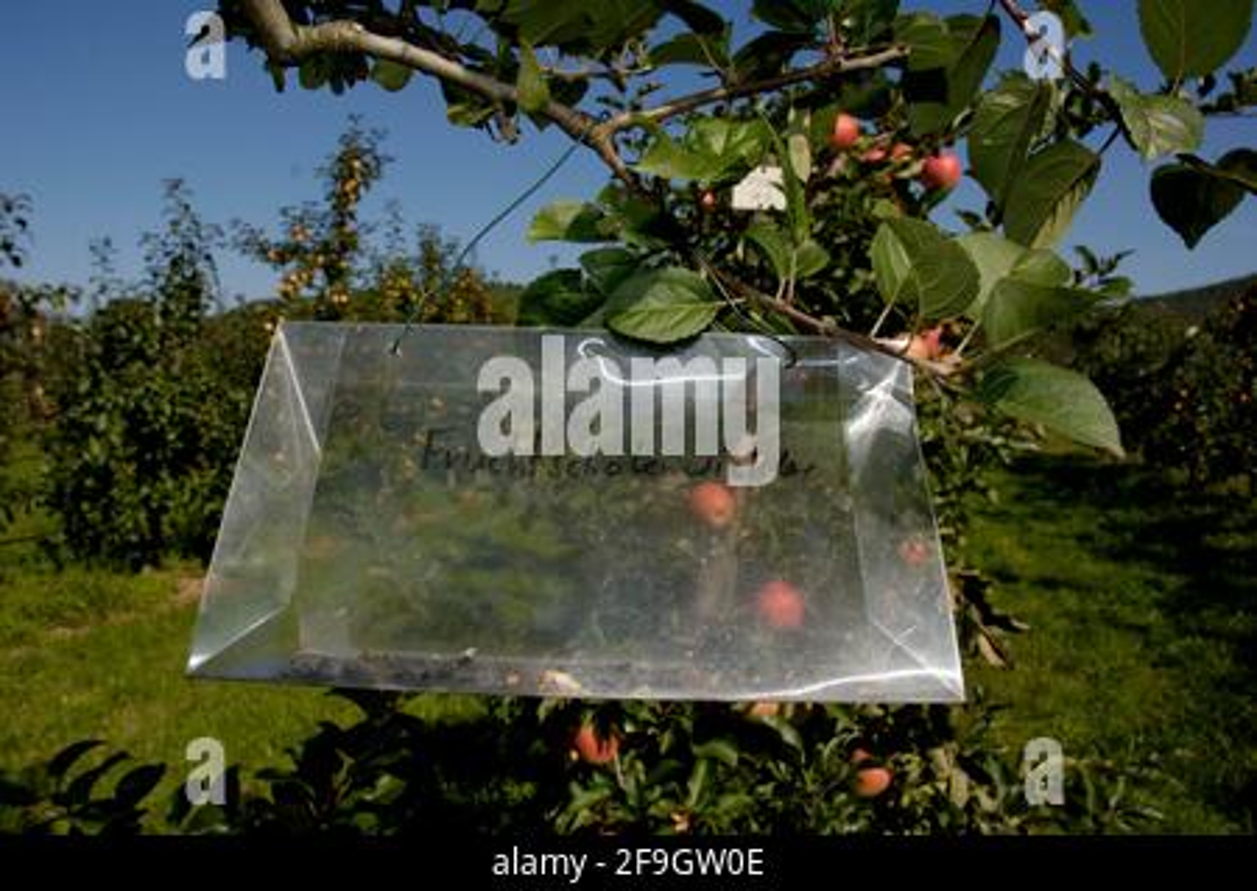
| the green leaf at (1051, 400) depth | 65.0 cm |
| true distance pixel (727, 328) to the green leaf at (1051, 400) | 17.4 cm |
| pixel (758, 57) depth | 76.9 cm |
| true distance pixel (769, 526) to pixel (906, 504) | 6.8 cm |
